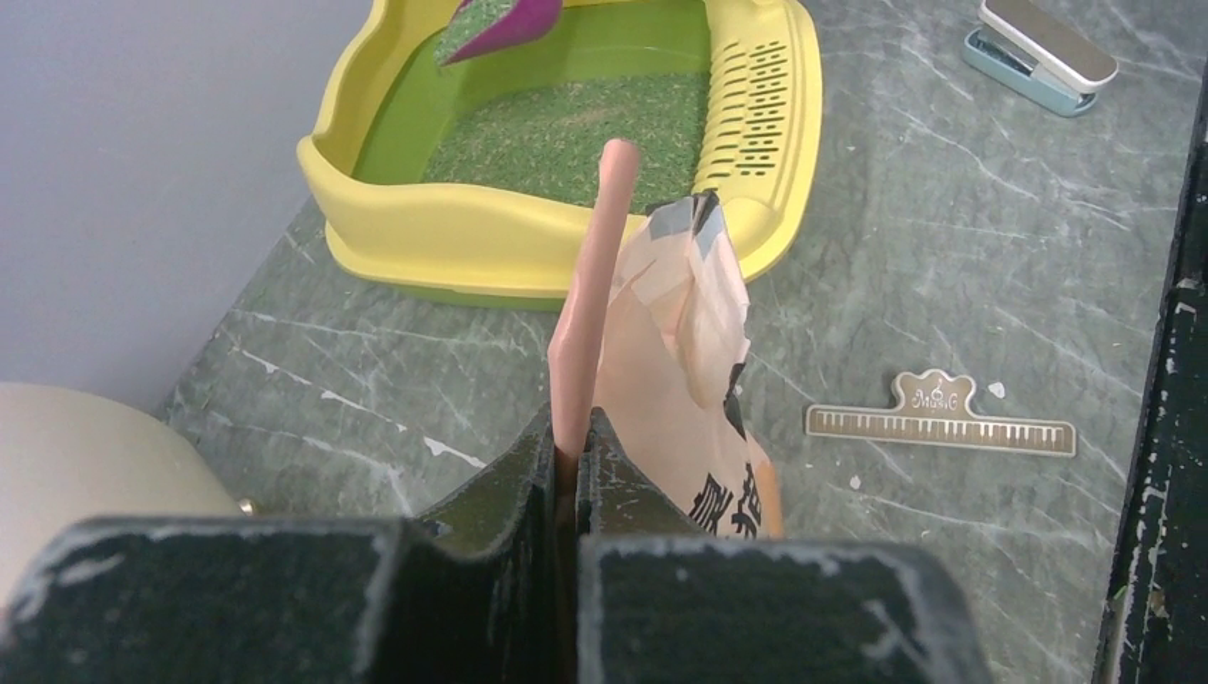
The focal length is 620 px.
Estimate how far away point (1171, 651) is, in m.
0.308
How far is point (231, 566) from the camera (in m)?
0.033
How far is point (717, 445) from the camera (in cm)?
19.8
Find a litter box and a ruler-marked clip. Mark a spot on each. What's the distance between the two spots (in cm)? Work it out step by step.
Litter box: at (472, 242), depth ~ 39.8 cm
Ruler-marked clip: at (933, 419), depth ~ 37.9 cm
Gap across the image ~ 31.1 cm
Depth gap = 39.8 - 37.9 = 1.9 cm
Distance = sqrt(gap across the image**2 + depth gap**2) = sqrt(31.1**2 + 1.9**2) = 31.2 cm
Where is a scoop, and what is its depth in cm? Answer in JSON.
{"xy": [504, 29], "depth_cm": 43.6}
